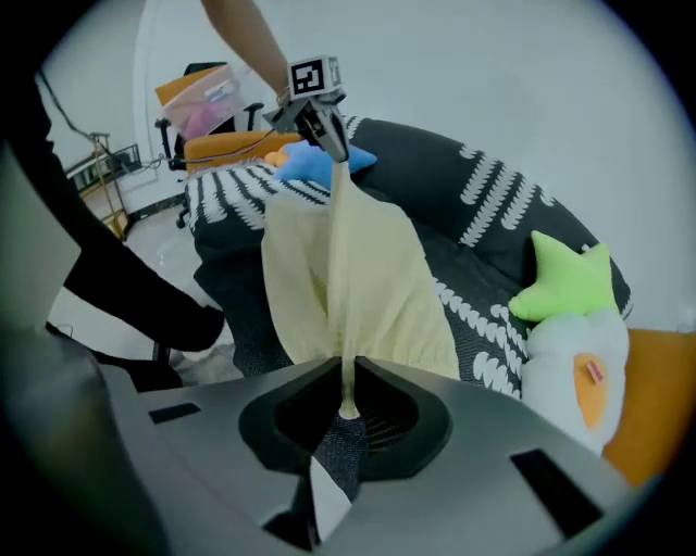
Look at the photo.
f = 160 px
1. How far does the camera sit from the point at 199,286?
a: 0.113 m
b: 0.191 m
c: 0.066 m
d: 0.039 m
b
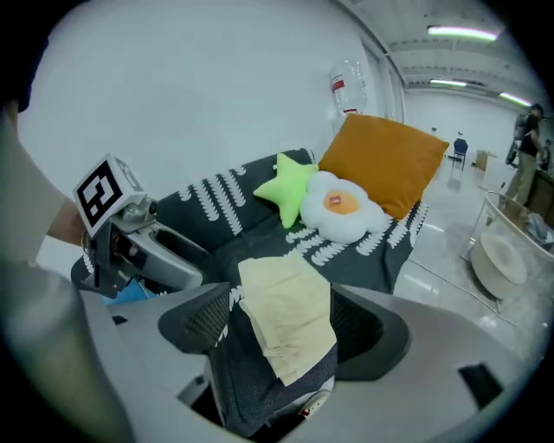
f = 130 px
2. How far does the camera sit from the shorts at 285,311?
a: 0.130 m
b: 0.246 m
b
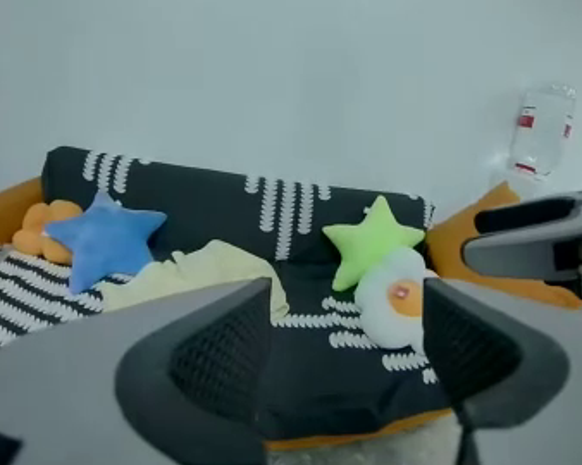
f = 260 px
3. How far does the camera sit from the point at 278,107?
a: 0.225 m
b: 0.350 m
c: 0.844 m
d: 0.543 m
c
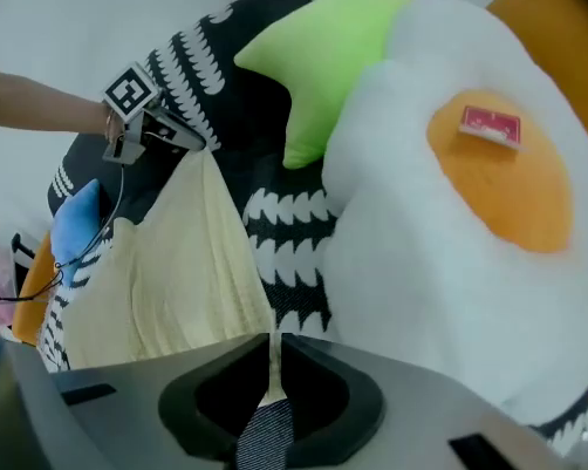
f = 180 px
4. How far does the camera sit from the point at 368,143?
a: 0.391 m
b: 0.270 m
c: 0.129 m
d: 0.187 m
c
